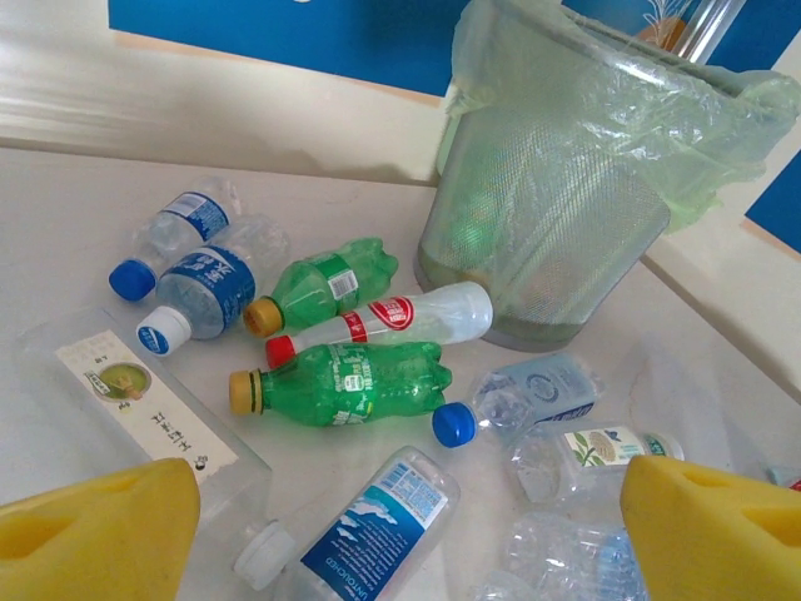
Operator: To get the light-blue-labelled bottle at <204, 293> out of the picture by the shortest sideways route, do I slide it right or left?
Robot: left
Operator: From the point of view of a person staring straight into this camera, is the light-blue-labelled bottle at <204, 293> toward their left or right?
Robot: right
Operator: Would a gripper nudging the red cap at <279, 349> straight to the image's closest side edge push it right or left?
Robot: left
